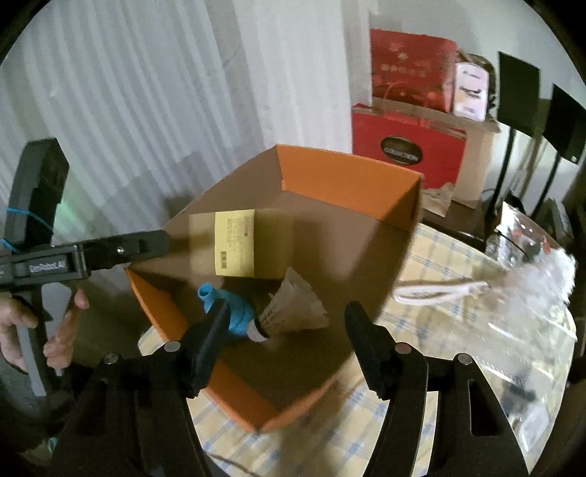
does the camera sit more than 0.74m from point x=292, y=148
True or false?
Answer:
False
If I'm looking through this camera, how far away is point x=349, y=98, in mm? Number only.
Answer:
396
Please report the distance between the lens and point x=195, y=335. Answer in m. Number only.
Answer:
0.083
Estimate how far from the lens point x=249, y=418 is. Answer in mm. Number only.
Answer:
113
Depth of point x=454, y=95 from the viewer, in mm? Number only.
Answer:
368
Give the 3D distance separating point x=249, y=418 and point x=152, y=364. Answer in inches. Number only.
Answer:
3.6
